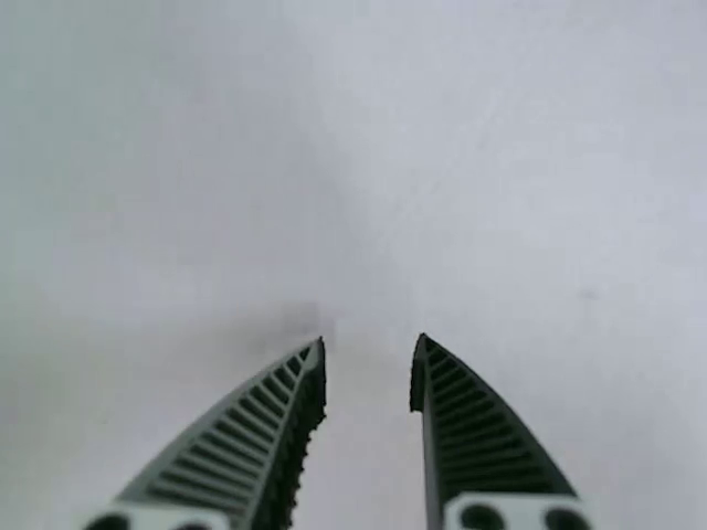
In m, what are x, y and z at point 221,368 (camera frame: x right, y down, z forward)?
(-0.040, 0.031, 0.151)

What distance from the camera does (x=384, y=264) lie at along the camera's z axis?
0.515 ft

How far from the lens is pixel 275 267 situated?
15.3 cm

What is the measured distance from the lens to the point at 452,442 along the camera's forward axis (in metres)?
0.093

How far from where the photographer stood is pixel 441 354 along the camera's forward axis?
4.78 inches

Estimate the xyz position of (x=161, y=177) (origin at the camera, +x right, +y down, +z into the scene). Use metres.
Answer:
(-0.056, -0.026, 0.146)

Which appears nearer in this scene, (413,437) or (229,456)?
(229,456)

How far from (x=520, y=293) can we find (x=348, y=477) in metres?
0.080

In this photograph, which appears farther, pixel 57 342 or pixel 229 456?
pixel 57 342

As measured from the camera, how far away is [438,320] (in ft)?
0.524

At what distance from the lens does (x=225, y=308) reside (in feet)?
0.495

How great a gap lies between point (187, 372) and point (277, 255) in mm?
44

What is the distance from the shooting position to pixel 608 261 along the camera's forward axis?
0.546 ft

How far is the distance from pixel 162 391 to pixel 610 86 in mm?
170

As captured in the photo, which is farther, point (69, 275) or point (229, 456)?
point (69, 275)

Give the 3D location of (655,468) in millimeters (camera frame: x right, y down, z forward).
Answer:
(106, 71, 175)

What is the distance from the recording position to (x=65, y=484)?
0.145m

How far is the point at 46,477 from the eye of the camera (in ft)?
0.471

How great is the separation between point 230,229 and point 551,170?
0.339ft

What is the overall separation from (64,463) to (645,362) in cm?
18.7

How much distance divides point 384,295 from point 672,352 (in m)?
0.103
